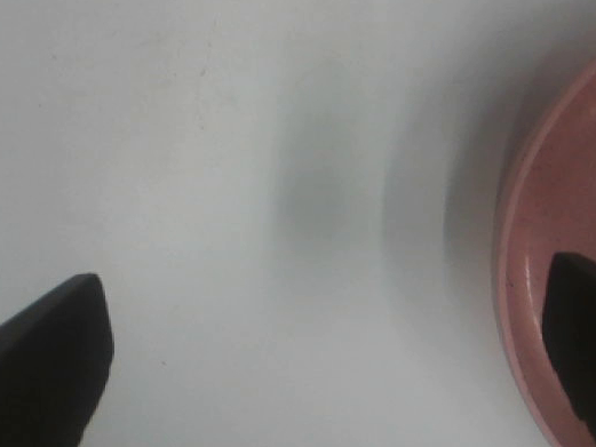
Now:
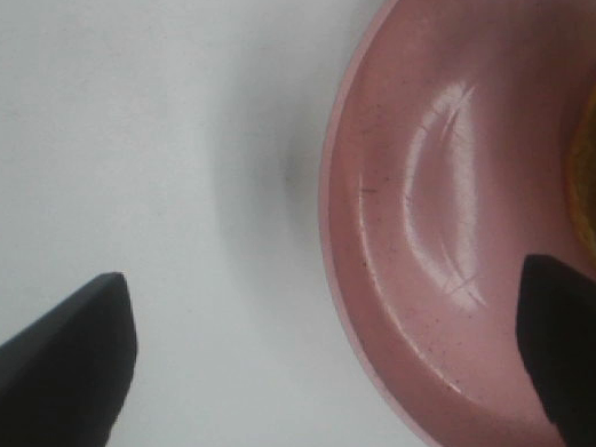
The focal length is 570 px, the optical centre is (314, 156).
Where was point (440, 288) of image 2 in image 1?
hidden
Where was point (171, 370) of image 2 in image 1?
[319, 371]
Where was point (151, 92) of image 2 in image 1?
[353, 126]
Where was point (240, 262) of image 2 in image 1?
[398, 286]
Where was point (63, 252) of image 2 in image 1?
[252, 247]
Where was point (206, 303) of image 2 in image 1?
[361, 316]
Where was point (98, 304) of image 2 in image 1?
on the gripper
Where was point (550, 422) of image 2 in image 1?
on the gripper
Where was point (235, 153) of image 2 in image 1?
[412, 190]
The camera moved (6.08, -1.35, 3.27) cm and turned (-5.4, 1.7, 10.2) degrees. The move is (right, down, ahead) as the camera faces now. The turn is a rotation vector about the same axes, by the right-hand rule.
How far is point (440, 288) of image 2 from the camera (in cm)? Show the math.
In image 1: hidden, so can't triangulate
Depth by eye ~ 21.1 cm
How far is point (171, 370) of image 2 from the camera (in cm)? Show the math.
In image 1: (319, 371)
Lens distortion: small
With the camera's turn undone = (319, 371) rotated by (5.4, -1.7, -10.2) degrees = (334, 309)
Shift in x = 334 - 171 = 163 px
Pixels from centre = 334 - 314 = 20 px
Depth = (focal length * move right - pixels from centre * move ahead) / shift = (570 * 6.08 - 20 * 3.27) / 163 = (3465.6 - 65.4) / 163 = 3400.2 / 163 = 20.9 cm
